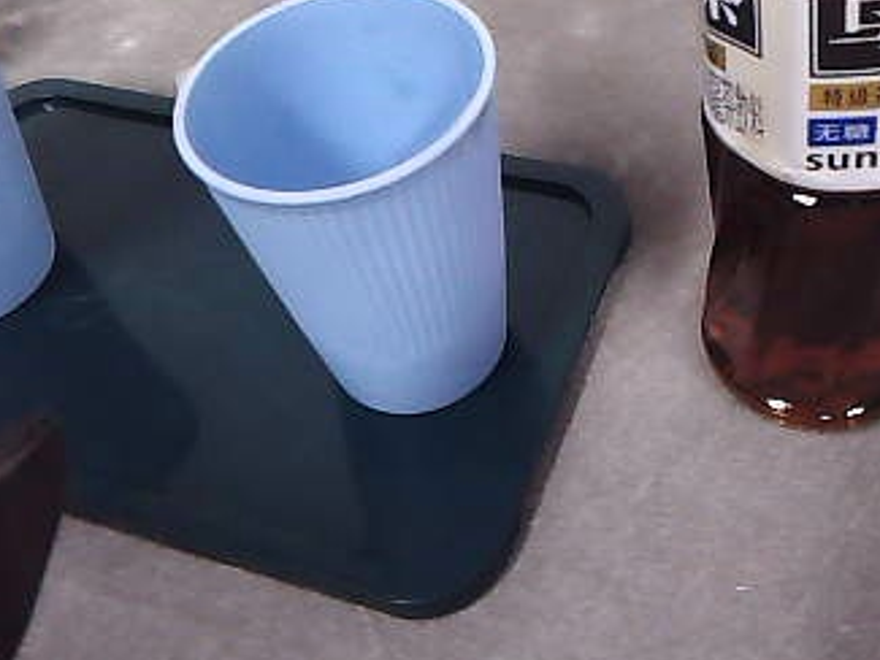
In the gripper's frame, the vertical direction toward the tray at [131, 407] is down.
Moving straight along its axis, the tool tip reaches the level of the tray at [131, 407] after 219 millimeters.
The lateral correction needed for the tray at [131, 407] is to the left.
